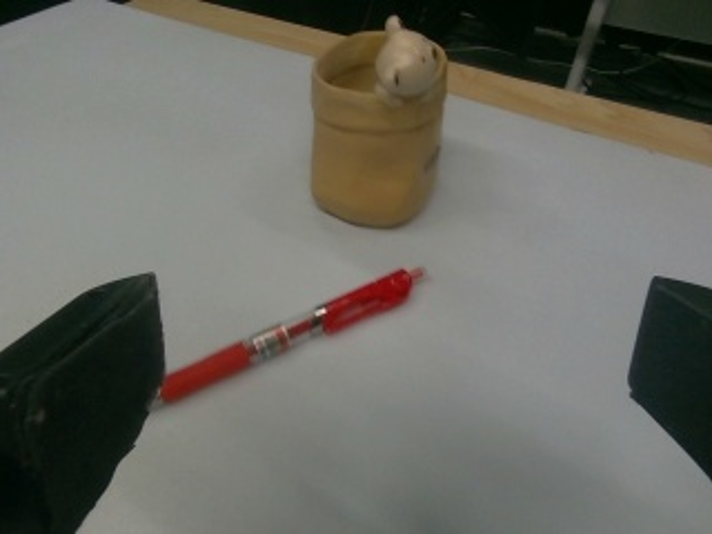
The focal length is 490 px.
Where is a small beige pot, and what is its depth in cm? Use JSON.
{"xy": [374, 154], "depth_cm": 24.3}
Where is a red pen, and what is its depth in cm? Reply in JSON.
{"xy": [381, 294], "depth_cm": 23.3}
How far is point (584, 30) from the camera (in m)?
1.511
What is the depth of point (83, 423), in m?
0.063
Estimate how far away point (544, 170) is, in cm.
31.5
